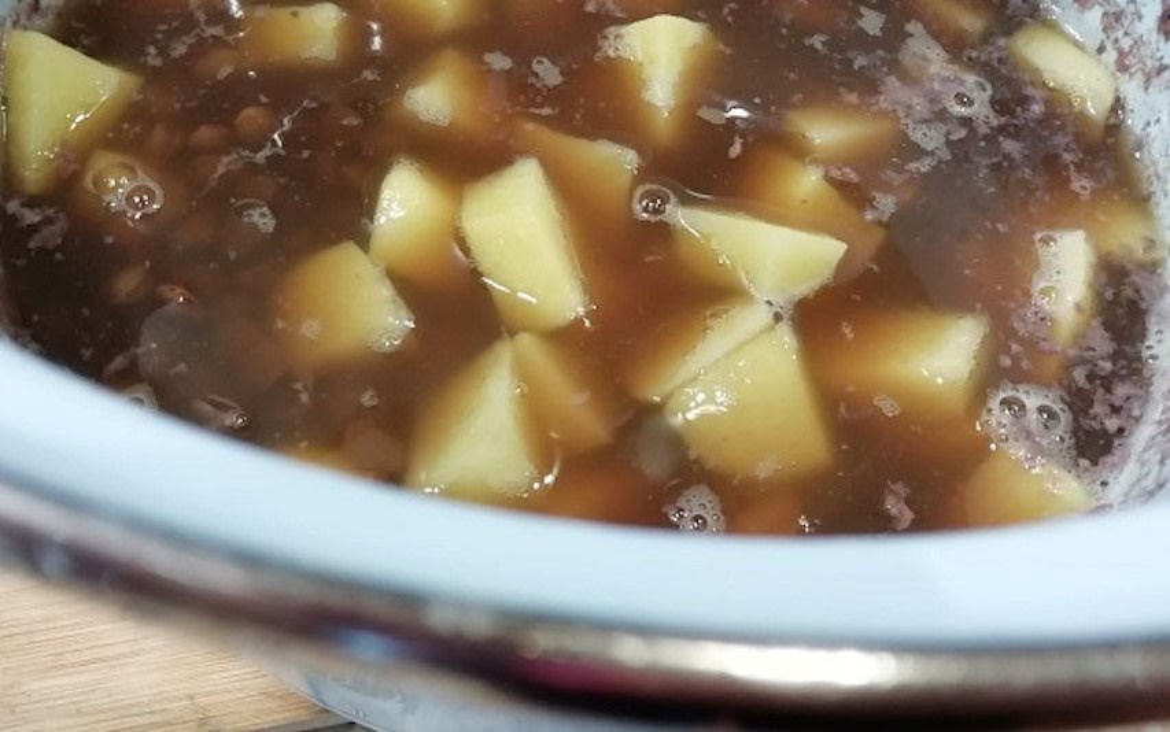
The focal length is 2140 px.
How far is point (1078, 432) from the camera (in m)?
0.365
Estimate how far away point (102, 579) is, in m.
0.245
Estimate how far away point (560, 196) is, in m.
0.378
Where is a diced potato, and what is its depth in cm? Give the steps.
Position in the image: (910, 363)
Endpoints: (816, 362), (986, 363)
Apparent size = √((986 − 816)² + (363 − 362)²) = 170 px
True size ≈ 2.9 cm
Distance from the camera = focal length × true size ÷ apparent size = 2140 × 2.9 ÷ 170 = 36.5 cm
